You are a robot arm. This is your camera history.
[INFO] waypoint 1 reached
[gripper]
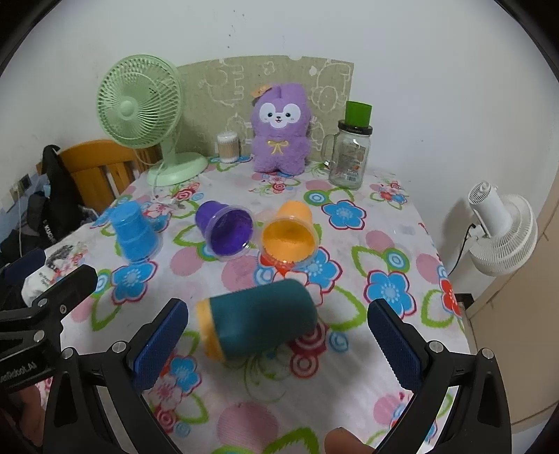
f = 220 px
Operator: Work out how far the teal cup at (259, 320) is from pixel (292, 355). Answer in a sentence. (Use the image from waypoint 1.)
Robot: The real-world distance between the teal cup at (259, 320) and pixel (292, 355) is approximately 2.5 inches.
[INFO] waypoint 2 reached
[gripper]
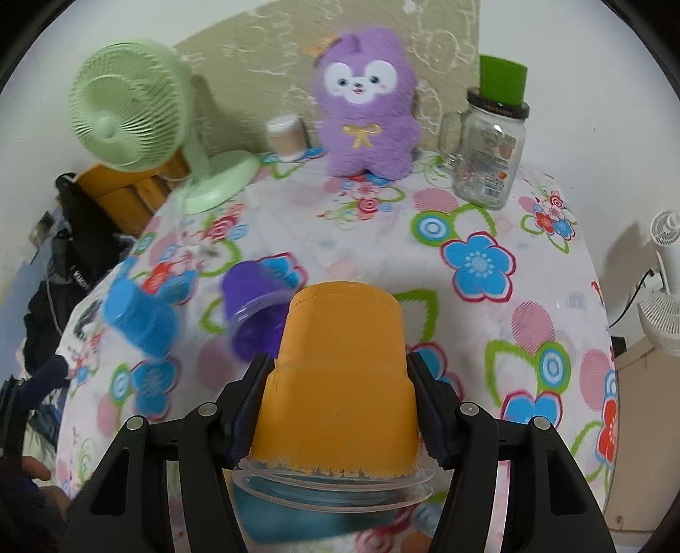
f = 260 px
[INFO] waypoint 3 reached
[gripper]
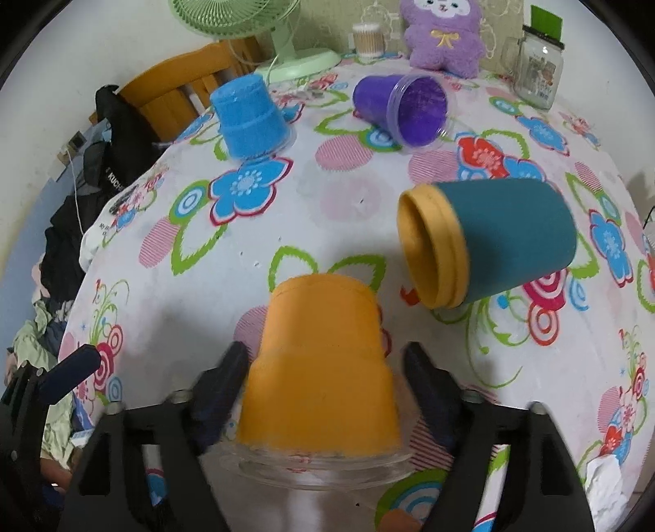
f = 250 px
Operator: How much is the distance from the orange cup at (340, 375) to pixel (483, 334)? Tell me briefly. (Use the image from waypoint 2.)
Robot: The orange cup at (340, 375) and pixel (483, 334) are 7.0 inches apart.
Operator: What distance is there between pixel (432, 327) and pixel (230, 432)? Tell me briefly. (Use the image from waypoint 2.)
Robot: Between pixel (432, 327) and pixel (230, 432), the distance is 7.4 inches.
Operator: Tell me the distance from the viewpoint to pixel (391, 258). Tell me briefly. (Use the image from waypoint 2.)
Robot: The distance from the camera to pixel (391, 258) is 10.3 inches.
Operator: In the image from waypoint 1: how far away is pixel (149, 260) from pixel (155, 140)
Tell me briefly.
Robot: The distance from pixel (155, 140) to pixel (149, 260) is 10.5 inches.
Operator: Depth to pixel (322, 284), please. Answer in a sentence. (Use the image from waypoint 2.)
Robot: As far as I can tell, pixel (322, 284) is 4.1 inches from the camera.
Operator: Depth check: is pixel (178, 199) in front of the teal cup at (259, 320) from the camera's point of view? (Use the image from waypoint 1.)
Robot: no
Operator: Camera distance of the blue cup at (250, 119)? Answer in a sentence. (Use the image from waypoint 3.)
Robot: The camera is separated from the blue cup at (250, 119) by 7.3 inches.
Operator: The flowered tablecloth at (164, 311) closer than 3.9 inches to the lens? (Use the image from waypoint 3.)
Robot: no
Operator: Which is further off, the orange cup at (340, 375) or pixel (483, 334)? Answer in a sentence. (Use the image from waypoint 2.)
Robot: Out of the orange cup at (340, 375) and pixel (483, 334), the one further from the camera is pixel (483, 334).
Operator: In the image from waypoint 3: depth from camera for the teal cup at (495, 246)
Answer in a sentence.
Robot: The z-distance from the camera to the teal cup at (495, 246) is 3.7 inches.
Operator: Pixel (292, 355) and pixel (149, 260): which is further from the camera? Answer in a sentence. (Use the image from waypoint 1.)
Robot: Of pixel (292, 355) and pixel (149, 260), the more remote from the camera is pixel (149, 260).
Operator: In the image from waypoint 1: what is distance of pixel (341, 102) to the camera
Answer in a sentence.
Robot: Seen from the camera, pixel (341, 102) lies at a depth of 17.3 inches.
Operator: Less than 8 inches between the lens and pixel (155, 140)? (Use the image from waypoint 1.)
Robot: no
